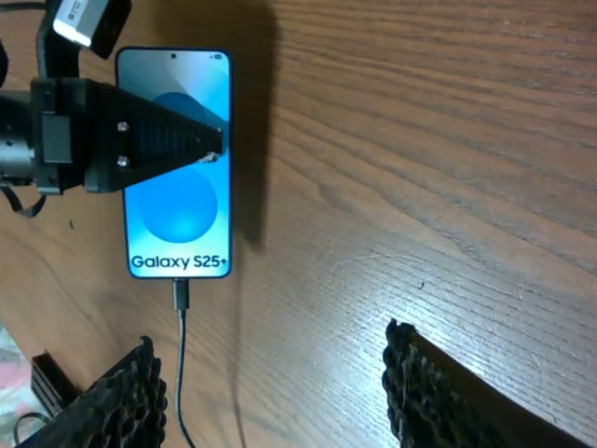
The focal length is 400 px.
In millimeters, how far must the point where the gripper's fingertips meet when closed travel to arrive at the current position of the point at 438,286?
167

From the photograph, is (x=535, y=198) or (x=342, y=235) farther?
(x=342, y=235)

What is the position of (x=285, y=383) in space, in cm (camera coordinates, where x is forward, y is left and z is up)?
(31.0, 1.1, -12.3)

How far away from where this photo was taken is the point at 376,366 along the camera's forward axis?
0.866 ft

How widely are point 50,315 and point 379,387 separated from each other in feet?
1.721

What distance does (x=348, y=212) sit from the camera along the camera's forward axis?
0.264m

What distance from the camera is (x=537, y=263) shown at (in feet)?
0.679

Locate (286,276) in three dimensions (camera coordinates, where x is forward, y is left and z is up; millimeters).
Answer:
(298, 9, -39)

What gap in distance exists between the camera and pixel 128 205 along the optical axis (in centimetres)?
26.7

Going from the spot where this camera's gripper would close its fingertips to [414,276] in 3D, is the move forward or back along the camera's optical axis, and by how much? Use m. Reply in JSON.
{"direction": "forward", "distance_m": 0.149}

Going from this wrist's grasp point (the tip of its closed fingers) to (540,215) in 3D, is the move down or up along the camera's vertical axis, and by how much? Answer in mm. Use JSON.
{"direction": "up", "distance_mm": 38}

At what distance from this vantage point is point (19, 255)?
2.038 ft

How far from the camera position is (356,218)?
0.857 ft

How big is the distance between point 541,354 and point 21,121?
12.19 inches

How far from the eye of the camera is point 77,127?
21.7 centimetres

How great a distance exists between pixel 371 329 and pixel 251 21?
9.11 inches

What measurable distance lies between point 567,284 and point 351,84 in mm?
157

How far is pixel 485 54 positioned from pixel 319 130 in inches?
4.04

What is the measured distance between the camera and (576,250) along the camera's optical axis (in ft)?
0.649

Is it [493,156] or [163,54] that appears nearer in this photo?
[493,156]

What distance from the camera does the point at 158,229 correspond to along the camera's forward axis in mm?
274

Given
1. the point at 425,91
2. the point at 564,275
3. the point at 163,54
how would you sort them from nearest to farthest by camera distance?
the point at 564,275
the point at 425,91
the point at 163,54

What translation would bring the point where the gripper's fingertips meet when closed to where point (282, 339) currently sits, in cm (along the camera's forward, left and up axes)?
(21.3, 0.3, -5.3)

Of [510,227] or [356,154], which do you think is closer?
[510,227]

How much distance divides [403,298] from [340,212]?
2.59 inches

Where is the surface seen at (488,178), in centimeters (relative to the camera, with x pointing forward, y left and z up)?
(21.6, -9.6, 2.3)

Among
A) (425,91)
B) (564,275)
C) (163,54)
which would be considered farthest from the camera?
(163,54)
